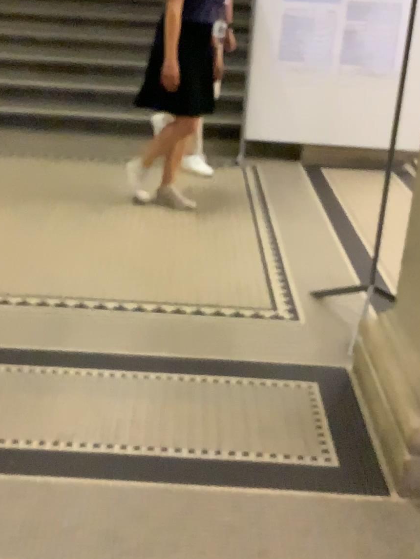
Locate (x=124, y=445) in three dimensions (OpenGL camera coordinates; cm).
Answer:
(-26, -50, -238)

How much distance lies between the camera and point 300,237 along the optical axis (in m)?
4.14

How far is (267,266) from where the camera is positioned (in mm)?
3751

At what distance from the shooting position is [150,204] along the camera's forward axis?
4.47 m

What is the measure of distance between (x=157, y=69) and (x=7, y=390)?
7.15 ft

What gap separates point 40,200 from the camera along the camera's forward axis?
14.6 feet

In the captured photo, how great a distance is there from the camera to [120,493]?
2.18m

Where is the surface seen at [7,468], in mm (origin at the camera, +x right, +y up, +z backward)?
(-571, -530, -2238)

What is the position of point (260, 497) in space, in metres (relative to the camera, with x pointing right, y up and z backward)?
(0.14, -0.59, -2.21)

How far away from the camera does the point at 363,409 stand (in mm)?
2623

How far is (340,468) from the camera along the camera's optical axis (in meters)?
2.36

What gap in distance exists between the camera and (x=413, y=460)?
2.25 metres

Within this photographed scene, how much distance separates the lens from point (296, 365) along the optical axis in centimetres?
290

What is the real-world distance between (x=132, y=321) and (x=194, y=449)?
0.86 metres
